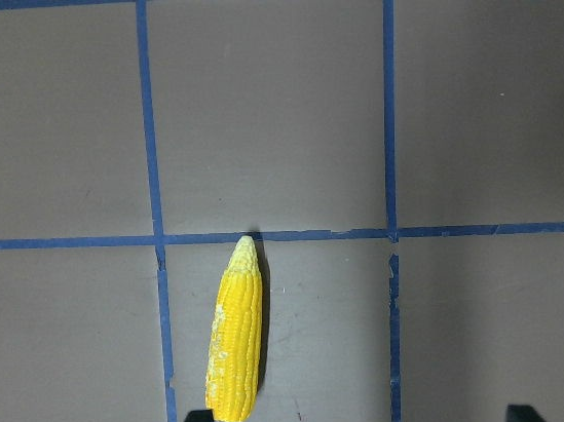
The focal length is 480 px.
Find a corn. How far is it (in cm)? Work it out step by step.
Pixel: (232, 367)
Edges: (212, 327), (260, 331)
Size in pixels = √((260 - 212)² + (331 - 327)²) = 48 px
Real size ≈ 4.6 cm
Depth = focal length · real size / size in pixels = 480 · 4.6 / 48 = 46.0 cm
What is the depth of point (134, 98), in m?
0.471
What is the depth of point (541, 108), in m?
0.460
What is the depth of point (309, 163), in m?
0.474
